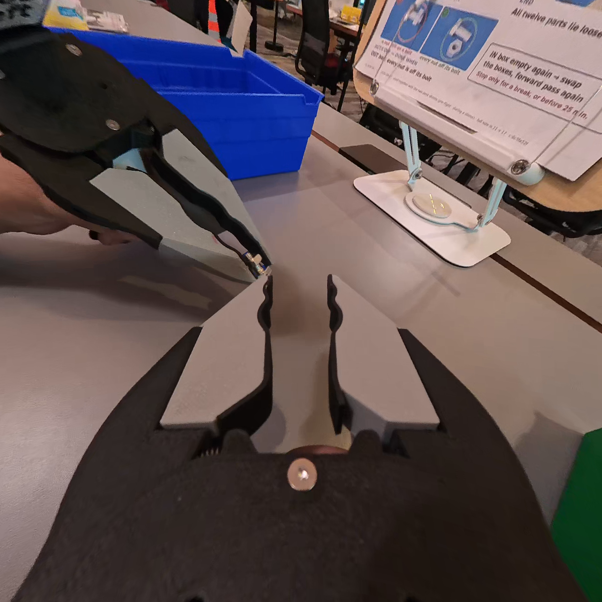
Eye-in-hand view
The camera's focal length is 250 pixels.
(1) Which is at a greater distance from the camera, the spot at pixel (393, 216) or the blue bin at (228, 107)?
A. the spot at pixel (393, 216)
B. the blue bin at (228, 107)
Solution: A.
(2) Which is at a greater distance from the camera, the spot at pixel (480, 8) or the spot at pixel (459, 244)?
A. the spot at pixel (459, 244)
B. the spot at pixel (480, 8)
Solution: A.
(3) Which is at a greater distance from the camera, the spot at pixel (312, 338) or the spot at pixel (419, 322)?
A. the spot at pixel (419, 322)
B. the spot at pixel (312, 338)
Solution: A.
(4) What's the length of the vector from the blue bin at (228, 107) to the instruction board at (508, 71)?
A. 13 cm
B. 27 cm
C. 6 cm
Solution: B.
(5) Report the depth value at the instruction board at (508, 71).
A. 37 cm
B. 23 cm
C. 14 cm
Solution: B.
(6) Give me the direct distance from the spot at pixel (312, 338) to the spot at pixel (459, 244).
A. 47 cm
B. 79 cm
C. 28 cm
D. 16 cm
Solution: C.
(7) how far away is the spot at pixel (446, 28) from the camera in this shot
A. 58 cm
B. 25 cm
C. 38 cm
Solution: B.
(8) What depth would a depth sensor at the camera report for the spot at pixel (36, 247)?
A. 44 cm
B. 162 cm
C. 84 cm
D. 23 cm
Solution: D.
